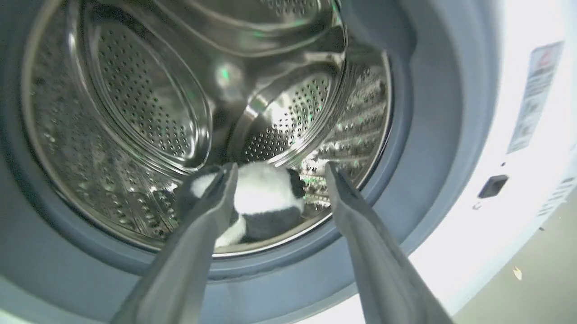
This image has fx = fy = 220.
Let me check the distance from the black-and-white plush laundry seen at (265, 198) to point (264, 228).
A) 1.1 centimeters
B) 0.5 centimeters
C) 2.2 centimeters
D) 4.7 centimeters
Answer:
D)
Let me check the distance from point (286, 217) to point (277, 187).
A) 23.9 centimeters
B) 11.1 centimeters
C) 5.1 centimeters
Answer:
C)
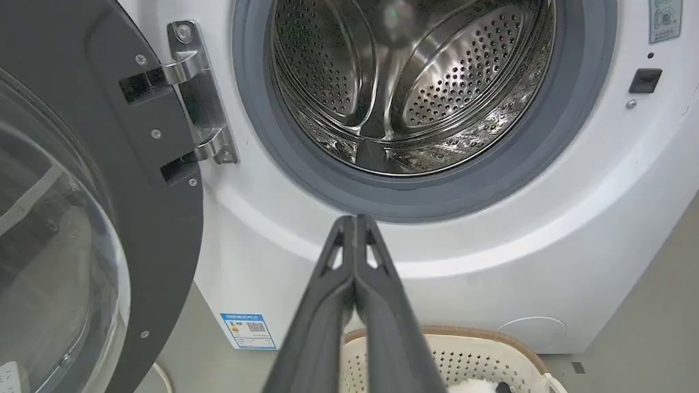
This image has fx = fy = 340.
Let me check the distance from the washing machine seen at (611, 228) to the cream basket seen at (475, 355).
A) 87.8 centimeters
B) 25.5 centimeters
C) 47.4 centimeters
D) 162.9 centimeters
Answer:
B)
Let me check the distance from point (231, 328) to point (577, 7).
A) 108.6 centimeters
B) 61.8 centimeters
Answer:
B)
